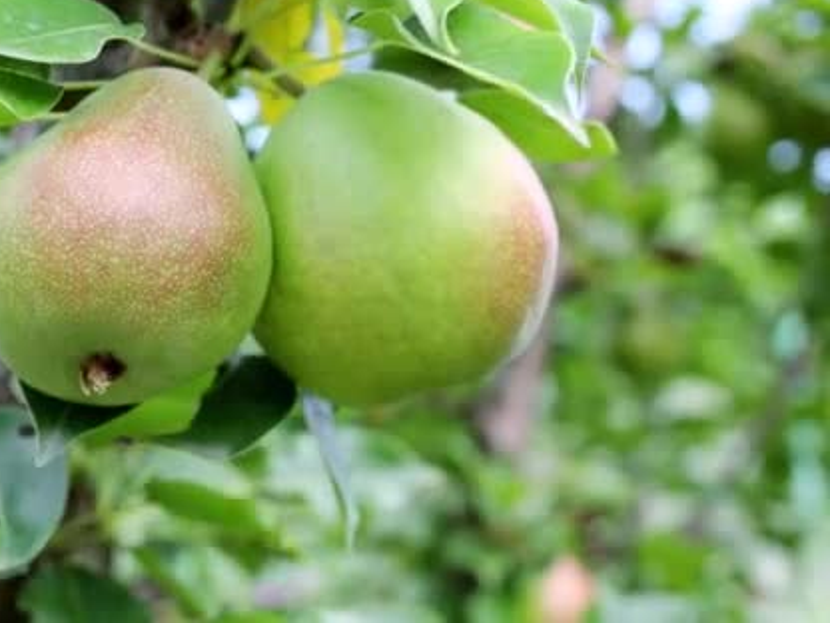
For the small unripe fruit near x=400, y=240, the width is 3 inches.
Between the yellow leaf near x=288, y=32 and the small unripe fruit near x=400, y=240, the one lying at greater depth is the yellow leaf.
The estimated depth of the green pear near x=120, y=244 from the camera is 17 inches.
